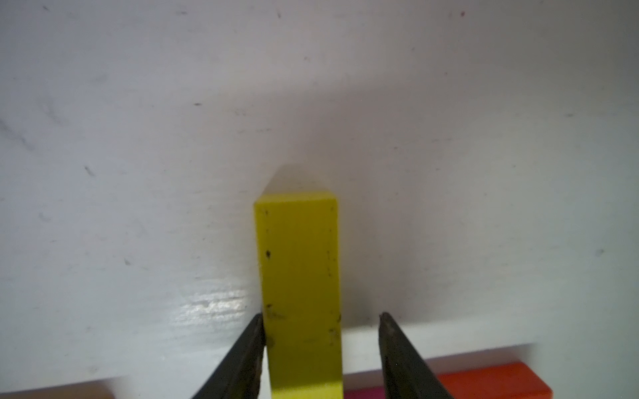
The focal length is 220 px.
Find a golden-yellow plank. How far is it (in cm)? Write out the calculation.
Pixel: (296, 219)
Opposite edges: (262, 297), (339, 295)
Apparent size = sqrt((339 - 262)**2 + (297 - 295)**2) = 77 px
True size ~ 2.7 cm
Distance from the camera = focal length * true size / apparent size = 220 * 2.7 / 77 = 7.7 cm
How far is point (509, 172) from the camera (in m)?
0.091
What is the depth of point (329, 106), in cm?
8.1
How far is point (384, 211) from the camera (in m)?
0.091
